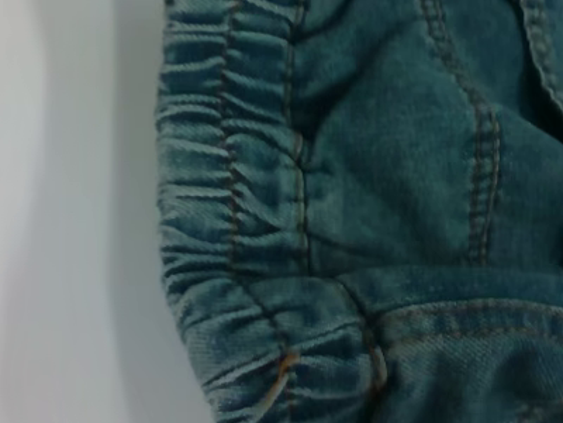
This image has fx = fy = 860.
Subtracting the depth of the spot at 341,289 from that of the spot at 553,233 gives 44 mm.
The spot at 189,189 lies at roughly 216 mm from the camera.
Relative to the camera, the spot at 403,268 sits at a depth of 231 mm.
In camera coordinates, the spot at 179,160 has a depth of 215 mm.
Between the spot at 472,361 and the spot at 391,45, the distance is 91 mm.
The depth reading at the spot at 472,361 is 221 mm.
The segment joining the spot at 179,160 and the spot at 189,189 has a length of 8 mm.
